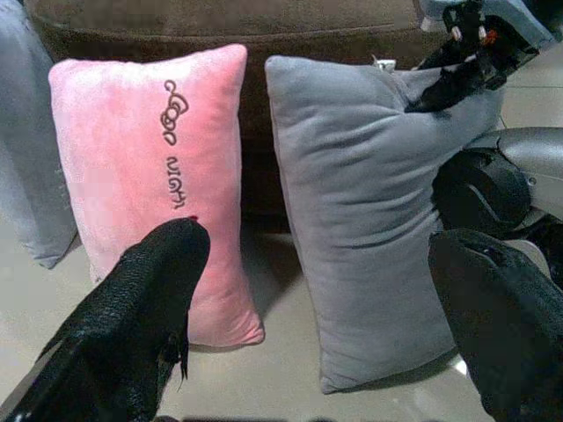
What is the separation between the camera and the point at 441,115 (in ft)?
1.064

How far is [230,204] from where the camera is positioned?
420 mm

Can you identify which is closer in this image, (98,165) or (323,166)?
(323,166)

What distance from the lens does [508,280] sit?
0.235ft

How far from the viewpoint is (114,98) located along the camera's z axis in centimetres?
37.8

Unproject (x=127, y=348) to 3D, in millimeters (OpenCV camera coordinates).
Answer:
(-28, 24, 63)

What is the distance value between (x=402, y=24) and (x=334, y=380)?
17.25 inches

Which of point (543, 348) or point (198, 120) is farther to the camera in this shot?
point (198, 120)

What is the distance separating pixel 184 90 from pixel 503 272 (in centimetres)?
34.8

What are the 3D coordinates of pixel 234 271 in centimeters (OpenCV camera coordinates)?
(-6.6, 7.8, 46.4)

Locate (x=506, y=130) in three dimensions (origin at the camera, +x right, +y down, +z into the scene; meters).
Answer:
(0.207, -0.076, 0.337)

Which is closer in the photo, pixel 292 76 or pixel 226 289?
pixel 292 76

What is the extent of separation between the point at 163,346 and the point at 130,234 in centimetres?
37.9

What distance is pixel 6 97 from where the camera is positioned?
49.8 cm

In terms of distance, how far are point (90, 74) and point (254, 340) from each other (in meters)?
0.406

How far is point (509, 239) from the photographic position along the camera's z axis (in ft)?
1.069

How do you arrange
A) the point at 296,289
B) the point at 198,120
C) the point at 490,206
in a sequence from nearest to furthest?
1. the point at 490,206
2. the point at 198,120
3. the point at 296,289

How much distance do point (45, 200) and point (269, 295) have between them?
0.408m

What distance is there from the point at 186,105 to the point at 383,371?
1.283 ft

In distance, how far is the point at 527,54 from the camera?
26.1cm

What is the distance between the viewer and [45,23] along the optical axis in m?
0.485

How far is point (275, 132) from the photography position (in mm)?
361

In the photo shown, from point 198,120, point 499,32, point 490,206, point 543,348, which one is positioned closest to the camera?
point 543,348
